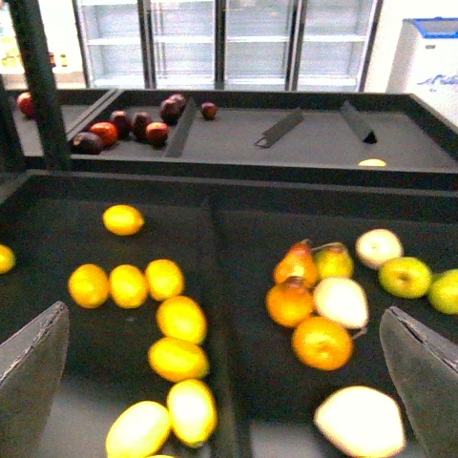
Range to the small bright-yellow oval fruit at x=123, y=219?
845 mm
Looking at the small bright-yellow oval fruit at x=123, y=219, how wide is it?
90 mm
